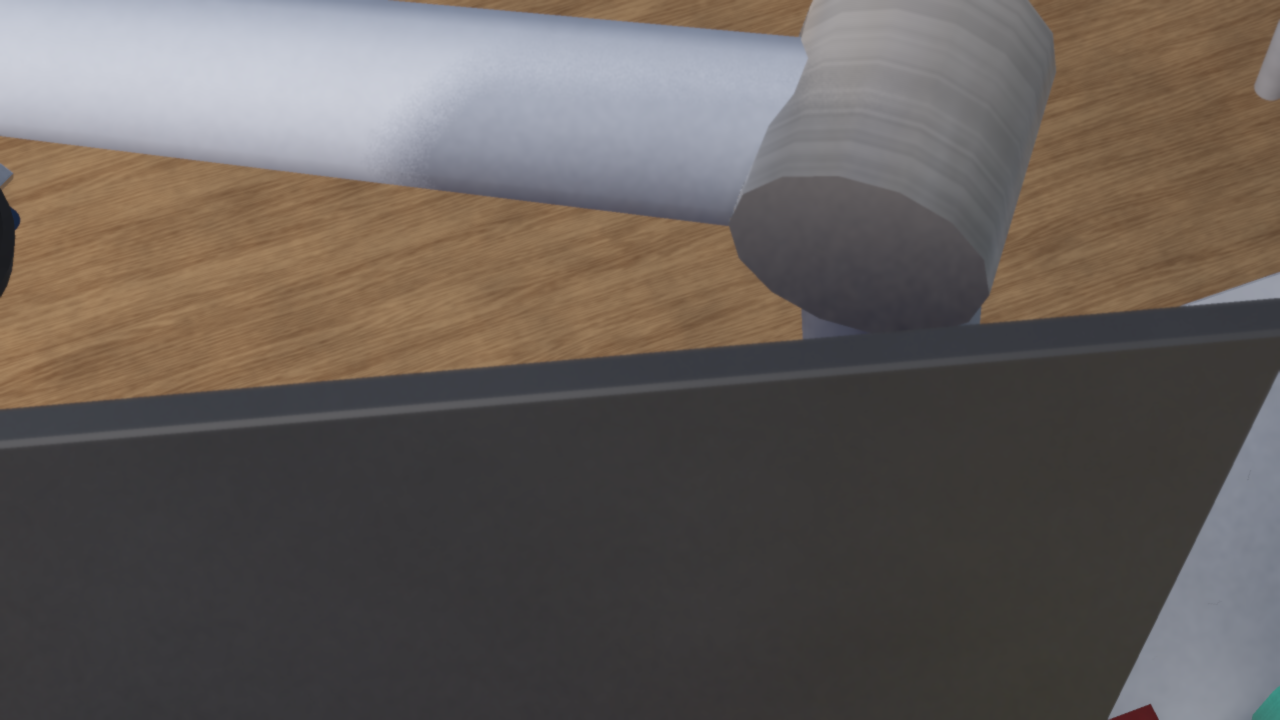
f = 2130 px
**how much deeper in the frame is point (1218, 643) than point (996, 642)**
~393 mm

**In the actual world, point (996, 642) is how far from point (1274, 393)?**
~496 mm

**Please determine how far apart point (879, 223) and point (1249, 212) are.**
~1511 mm

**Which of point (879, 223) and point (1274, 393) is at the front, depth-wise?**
Point (879, 223)

